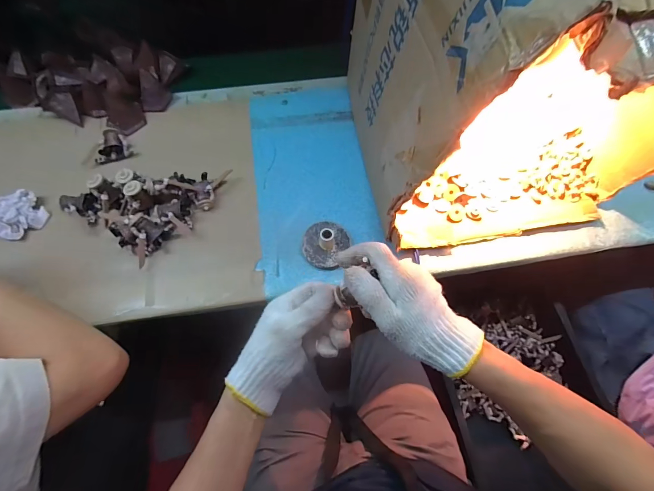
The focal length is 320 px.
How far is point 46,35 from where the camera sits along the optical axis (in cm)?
74.2

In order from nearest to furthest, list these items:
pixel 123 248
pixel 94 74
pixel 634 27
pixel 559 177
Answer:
pixel 634 27 → pixel 123 248 → pixel 559 177 → pixel 94 74

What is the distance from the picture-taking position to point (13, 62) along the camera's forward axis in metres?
0.608

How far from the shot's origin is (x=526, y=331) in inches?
29.71

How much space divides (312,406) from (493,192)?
494mm

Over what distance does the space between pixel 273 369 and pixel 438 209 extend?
36.8 centimetres

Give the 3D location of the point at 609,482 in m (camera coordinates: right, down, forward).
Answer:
(0.246, 0.206, 0.283)

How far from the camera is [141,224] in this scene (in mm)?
492

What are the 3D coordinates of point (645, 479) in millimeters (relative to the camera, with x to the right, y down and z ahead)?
(270, 199, 276)

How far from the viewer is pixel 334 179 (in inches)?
22.94

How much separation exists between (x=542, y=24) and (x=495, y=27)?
43 millimetres

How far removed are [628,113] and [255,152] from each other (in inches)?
23.63

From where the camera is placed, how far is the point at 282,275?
0.516 m

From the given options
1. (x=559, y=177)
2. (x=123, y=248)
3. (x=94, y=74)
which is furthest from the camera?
(x=94, y=74)

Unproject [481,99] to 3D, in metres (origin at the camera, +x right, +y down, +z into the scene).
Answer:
(0.125, -0.118, 0.263)

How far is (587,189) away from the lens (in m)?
0.559

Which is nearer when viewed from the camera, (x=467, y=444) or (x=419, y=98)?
(x=419, y=98)

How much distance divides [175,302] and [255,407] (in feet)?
0.755

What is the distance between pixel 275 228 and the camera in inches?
21.42

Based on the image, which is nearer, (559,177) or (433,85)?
(433,85)

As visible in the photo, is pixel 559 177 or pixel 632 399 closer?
pixel 559 177

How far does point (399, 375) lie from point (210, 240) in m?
0.446

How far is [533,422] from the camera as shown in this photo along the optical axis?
0.309 m
